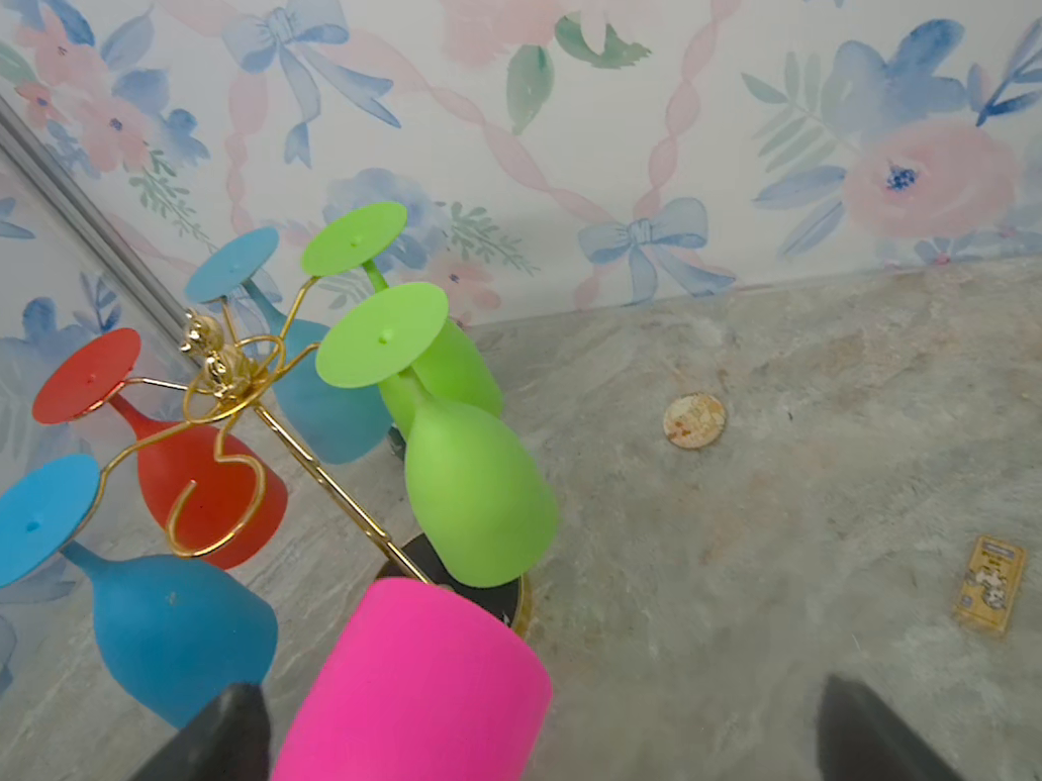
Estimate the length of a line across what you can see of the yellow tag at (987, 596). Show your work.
Real size ≈ 5.9 cm
Endpoints: (977, 629), (1004, 543)
Apparent size = √((1004 - 977)² + (629 - 543)²) = 90 px
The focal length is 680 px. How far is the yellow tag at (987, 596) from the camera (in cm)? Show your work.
Distance from the camera = focal length · real size / apparent size = 680 · 5.9 / 90 = 44.6 cm
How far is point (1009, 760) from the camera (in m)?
0.393
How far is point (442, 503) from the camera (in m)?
0.390
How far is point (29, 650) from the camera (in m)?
0.785
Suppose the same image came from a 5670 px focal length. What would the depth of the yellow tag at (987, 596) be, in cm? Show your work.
Distance from the camera = focal length · real size / apparent size = 5670 · 5.9 / 90 = 371.7 cm
